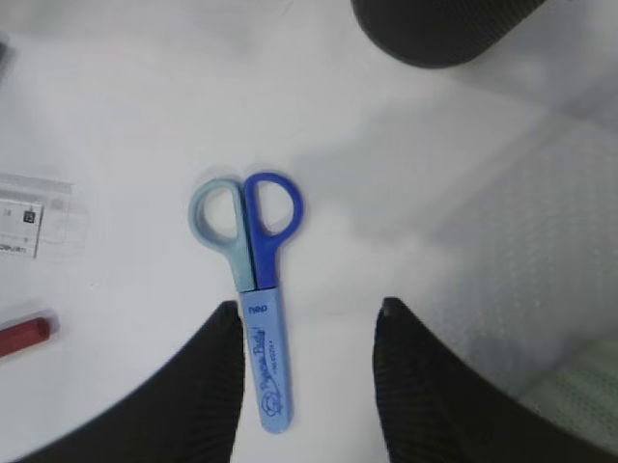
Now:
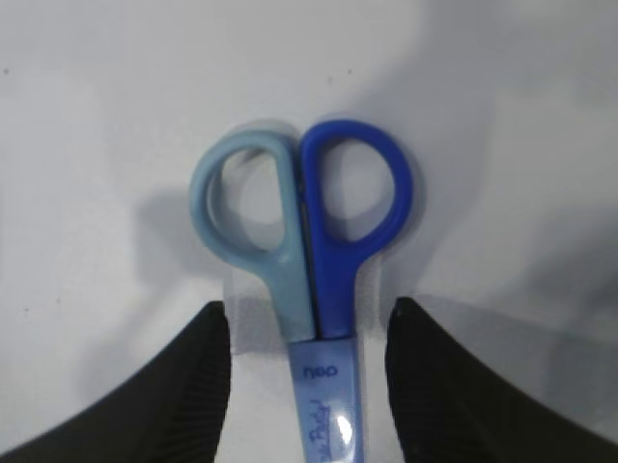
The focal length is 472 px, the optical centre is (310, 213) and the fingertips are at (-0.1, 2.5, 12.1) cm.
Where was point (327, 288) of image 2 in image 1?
[260, 260]
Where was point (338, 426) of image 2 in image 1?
[269, 344]
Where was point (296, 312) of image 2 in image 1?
[244, 275]
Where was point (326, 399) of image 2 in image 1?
[262, 326]
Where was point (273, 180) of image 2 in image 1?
[231, 205]
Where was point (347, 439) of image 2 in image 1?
[275, 352]
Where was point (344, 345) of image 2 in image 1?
[271, 292]
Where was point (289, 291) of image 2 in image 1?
[240, 263]
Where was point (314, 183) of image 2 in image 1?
[252, 205]
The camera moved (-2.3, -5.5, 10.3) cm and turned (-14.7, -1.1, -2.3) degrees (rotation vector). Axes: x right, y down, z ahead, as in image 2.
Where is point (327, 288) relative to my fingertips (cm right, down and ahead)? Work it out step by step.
Match in image 1: (260, 260)
Lens distortion: small
With the camera's turn undone = (260, 260) rotated by (14.7, 1.1, 2.3) degrees = (269, 136)
Parallax in y = 136 - 288 = -152 px
Pixels from centre = 136 - 213 = -77 px
Depth = (focal length * move down - pixels from centre * move ahead) / parallax = (472 * (-5.5) - (-77) * 10.3) / (-152) = (-2596 - (-793.1)) / (-152) = -1802.9 / (-152) = 11.9 cm
Right of the camera = (x - centre x) * depth / focal length = (327 - 310) * 11.9 / 472 = 0.4 cm
Down from the camera = (y - centre y) * depth / focal length = (288 - 213) * 11.9 / 472 = 1.9 cm
Offset = (right, down, depth) - fingertips = (0.4, 1.9, 11.9) - (-0.1, 2.5, 12.1) = (0.5, -0.6, -0.2) cm
Between the fingers? yes
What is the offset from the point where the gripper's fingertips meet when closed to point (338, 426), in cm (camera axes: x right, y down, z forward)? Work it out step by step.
Match in image 1: (269, 344)
Lens distortion: small
With the camera's turn undone = (269, 344) rotated by (14.7, 1.1, 2.3) degrees = (277, 218)
Parallax in y = 218 - 426 = -208 px
Pixels from centre = 218 - 213 = 5 px
Depth = (focal length * move down - pixels from centre * move ahead) / parallax = (472 * (-5.5) - 5 * 10.3) / (-208) = (-2596 - 51.5) / (-208) = -2647.5 / (-208) = 12.7 cm
Right of the camera = (x - centre x) * depth / focal length = (338 - 310) * 12.7 / 472 = 0.8 cm
Down from the camera = (y - centre y) * depth / focal length = (426 - 213) * 12.7 / 472 = 5.7 cm
Offset = (right, down, depth) - fingertips = (0.8, 5.7, 12.7) - (-0.1, 2.5, 12.1) = (0.9, 3.2, 0.6) cm
Between the fingers? no
